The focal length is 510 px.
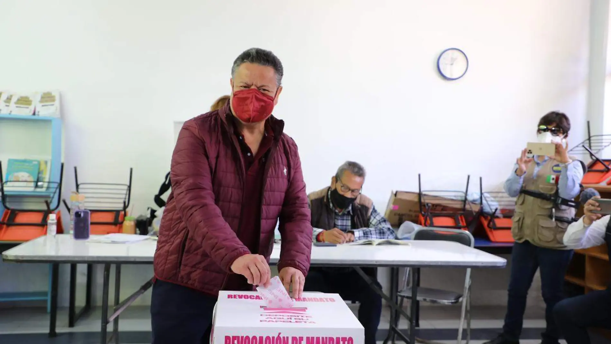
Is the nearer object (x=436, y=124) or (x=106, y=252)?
(x=106, y=252)

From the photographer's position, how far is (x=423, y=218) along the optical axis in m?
4.29

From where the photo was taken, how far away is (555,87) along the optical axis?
493 centimetres

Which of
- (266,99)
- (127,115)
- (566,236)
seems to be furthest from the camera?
(127,115)

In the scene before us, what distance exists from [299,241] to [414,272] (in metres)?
1.61

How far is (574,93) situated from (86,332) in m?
4.78

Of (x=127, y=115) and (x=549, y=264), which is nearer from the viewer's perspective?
(x=549, y=264)

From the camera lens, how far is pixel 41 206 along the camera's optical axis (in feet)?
13.5

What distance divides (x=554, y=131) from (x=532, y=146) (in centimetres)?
18

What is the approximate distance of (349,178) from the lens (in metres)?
3.14

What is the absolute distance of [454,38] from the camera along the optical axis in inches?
188

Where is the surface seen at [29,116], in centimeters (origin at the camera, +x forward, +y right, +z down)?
(395, -215, -43)

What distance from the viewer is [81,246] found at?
8.84 ft

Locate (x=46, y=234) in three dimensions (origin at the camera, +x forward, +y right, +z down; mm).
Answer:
(3691, -1885, 454)

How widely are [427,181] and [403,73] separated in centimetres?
103

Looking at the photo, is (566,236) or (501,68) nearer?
(566,236)

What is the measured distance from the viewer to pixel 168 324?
150cm

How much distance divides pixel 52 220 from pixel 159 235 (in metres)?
1.99

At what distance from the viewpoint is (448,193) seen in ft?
15.4

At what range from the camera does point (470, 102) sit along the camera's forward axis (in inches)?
190

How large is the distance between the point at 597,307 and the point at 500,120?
252 centimetres

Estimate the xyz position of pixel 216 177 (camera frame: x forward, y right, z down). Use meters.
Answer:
(1.43, -0.25, 0.02)

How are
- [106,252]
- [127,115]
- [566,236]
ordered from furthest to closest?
[127,115]
[566,236]
[106,252]
